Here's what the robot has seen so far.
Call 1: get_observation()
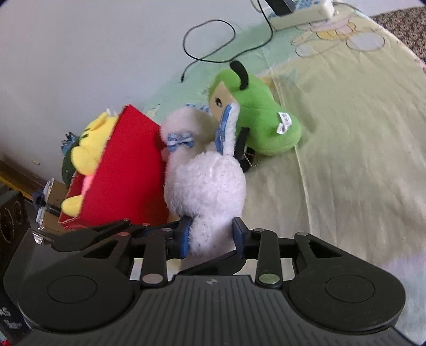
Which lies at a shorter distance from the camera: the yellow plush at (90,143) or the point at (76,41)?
The yellow plush at (90,143).
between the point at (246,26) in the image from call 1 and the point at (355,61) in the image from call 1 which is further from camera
The point at (246,26) in the image from call 1.
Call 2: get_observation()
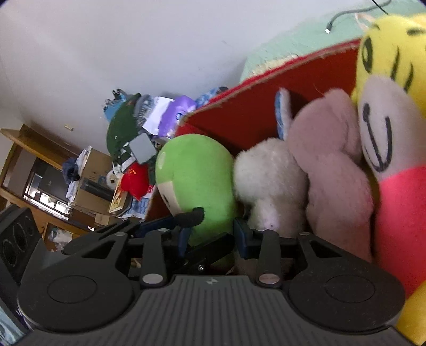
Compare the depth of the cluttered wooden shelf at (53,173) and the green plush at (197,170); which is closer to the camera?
The green plush.
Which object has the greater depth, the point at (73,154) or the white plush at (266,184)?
The point at (73,154).
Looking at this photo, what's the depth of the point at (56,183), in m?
3.000 m.
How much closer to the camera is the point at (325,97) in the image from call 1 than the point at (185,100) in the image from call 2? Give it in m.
0.397 m.
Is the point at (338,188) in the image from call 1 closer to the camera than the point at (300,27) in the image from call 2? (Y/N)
Y.
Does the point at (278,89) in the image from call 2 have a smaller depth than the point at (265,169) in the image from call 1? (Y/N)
Y.
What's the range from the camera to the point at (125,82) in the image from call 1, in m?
0.673 m.
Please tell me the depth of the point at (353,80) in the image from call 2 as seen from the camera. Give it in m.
0.121 m.
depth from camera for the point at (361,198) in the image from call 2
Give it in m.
0.085 m.
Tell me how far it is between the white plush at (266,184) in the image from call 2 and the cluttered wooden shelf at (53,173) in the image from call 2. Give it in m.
4.222 m.
